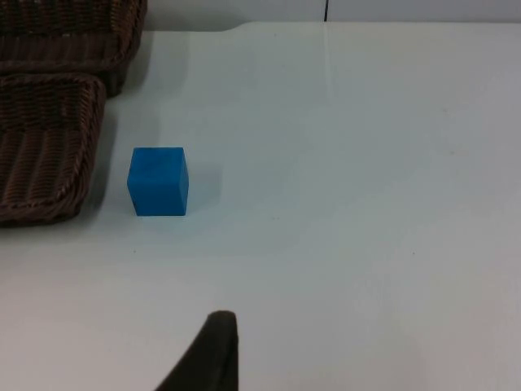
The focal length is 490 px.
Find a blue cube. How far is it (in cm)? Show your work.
Location: (158, 174)
Edges: (157, 147), (157, 215)
Size in the image = 215 − 147 = 68 px
Real size ≈ 6.7 cm
Distance = focal length × real size ÷ size in the image = 490 × 6.7 ÷ 68 = 48.3 cm
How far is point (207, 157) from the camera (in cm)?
55.4
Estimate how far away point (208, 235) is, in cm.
48.5
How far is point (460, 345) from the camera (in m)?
0.410
